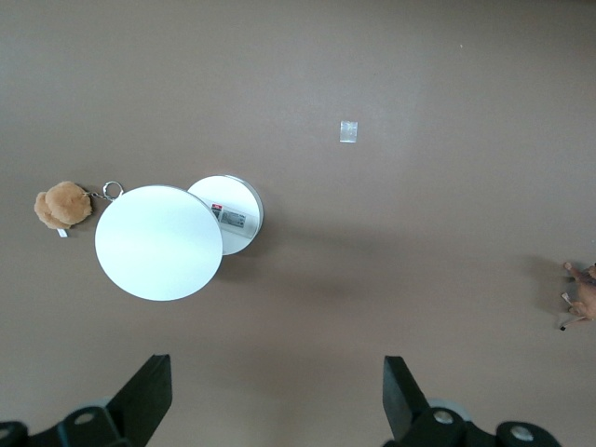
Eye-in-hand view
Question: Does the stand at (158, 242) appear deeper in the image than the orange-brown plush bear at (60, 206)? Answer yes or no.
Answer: no

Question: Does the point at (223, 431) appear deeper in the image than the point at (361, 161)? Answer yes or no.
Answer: yes

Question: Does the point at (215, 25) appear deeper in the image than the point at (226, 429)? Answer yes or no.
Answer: no

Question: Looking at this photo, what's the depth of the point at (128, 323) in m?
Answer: Roughly 0.600 m from the viewpoint.

